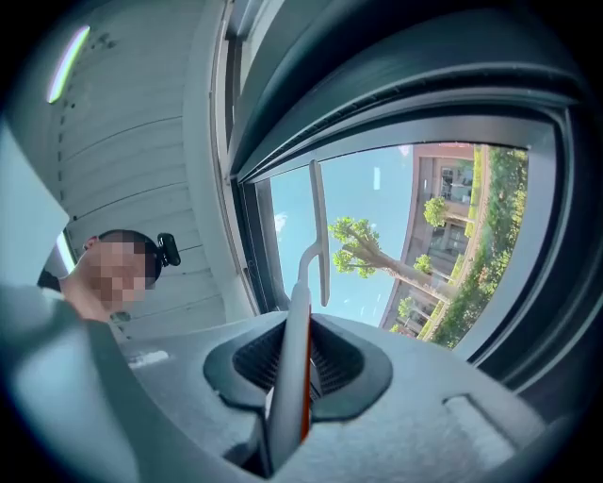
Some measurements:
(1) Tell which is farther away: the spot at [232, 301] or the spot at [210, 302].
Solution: The spot at [210, 302]
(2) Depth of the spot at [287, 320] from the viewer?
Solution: 9 cm
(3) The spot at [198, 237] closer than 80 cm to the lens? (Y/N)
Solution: N
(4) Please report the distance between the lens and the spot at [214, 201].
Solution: 110 cm
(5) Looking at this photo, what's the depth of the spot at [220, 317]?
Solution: 170 cm
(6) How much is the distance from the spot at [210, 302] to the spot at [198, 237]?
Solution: 86 cm
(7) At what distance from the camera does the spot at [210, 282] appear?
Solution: 151 cm
